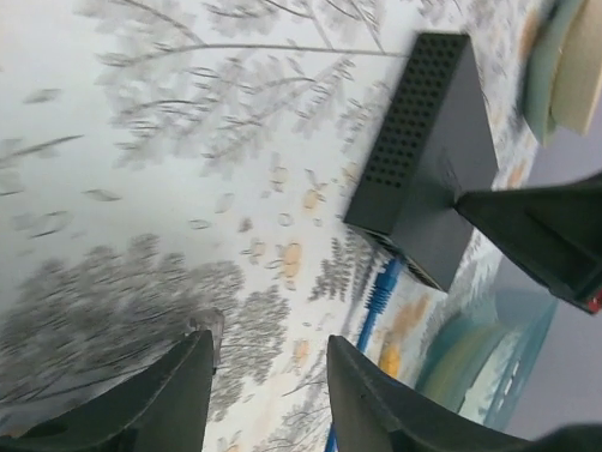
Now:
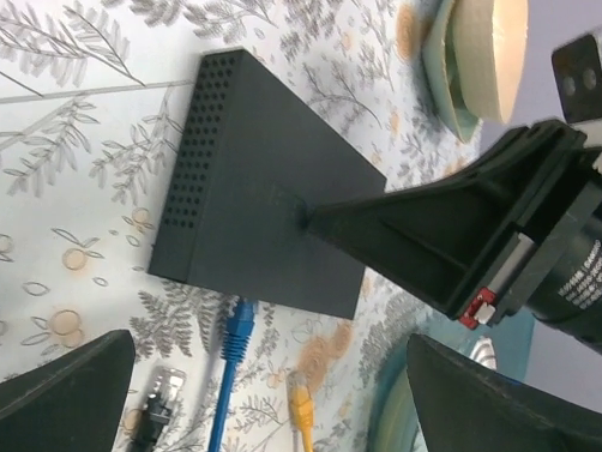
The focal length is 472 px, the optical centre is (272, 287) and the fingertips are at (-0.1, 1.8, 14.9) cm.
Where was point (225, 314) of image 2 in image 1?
[370, 269]
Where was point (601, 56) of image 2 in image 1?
out of view
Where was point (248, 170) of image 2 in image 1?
[441, 144]
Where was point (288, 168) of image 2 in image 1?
[458, 147]
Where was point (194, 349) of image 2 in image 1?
[347, 296]
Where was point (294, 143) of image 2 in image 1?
[467, 125]
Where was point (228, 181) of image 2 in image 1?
[430, 151]
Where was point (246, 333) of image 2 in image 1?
[390, 289]
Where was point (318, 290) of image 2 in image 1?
[442, 261]
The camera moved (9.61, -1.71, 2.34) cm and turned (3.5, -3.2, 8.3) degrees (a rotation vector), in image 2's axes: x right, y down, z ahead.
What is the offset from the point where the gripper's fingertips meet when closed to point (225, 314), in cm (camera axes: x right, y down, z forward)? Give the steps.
In image 1: (370, 269)
Lens distortion: small
Without the rotation = (370, 269) rotated by (-3.5, 3.2, -8.3) degrees = (396, 282)
Disparity in x = 396 − 225 = 171 px
Pixels from centre = 396 − 272 = 124 px
Depth = (focal length × move right − pixels from centre × move ahead) ÷ disparity = (472 × 9.61 − 124 × 2.34) ÷ 171 = (4535.92 − 290.16) ÷ 171 = 4245.76 ÷ 171 = 24.8 cm
Right of the camera = (x − centre x) × depth ÷ focal length = (225 − 272) × 24.8 ÷ 472 = -2.5 cm
Down from the camera = (y − centre y) × depth ÷ focal length = (314 − 287) × 24.8 ÷ 472 = 1.4 cm
Offset = (right, down, depth) − fingertips = (-2.5, 1.4, 24.8) − (-0.1, 1.8, 14.9) = (-2.4, -0.4, 9.9) cm
If I closed now, would that point be between the fingertips? no
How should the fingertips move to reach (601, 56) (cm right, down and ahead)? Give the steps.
In image 1: out of view, so can't triangulate
Depth by eye ≈ 21.1 cm
Right of the camera ≈ 14.9 cm
Down from the camera ≈ -10.5 cm
Offset = (right, down, depth) − fingertips = (14.9, -10.5, 21.1) − (-0.1, 1.8, 14.9) = (15.0, -12.3, 6.2) cm
If I closed now, would that point be between the fingertips? no
